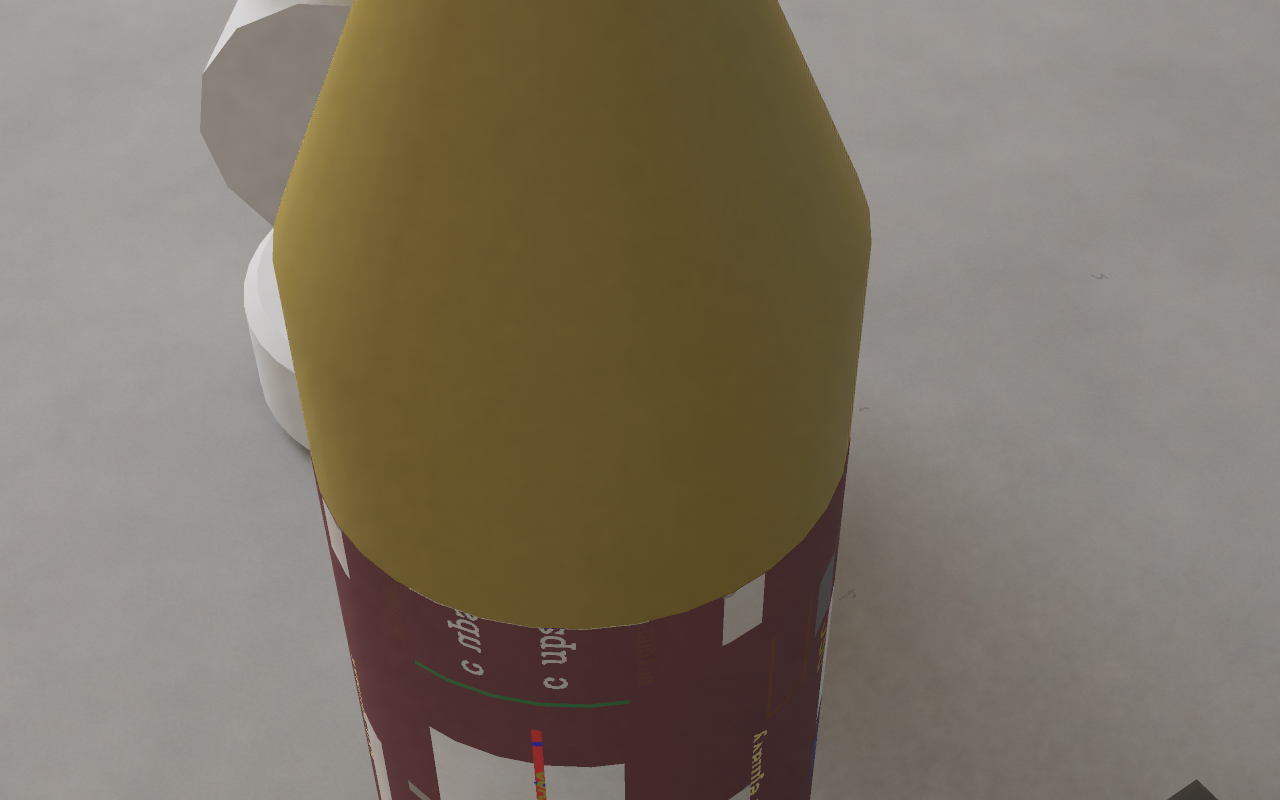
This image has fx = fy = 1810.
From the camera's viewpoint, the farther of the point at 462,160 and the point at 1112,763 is the point at 1112,763.
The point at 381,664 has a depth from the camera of 256 millimeters.
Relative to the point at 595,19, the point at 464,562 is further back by 37 millimeters.
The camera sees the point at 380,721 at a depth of 272 millimeters.
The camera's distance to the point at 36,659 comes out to 412 millimeters.
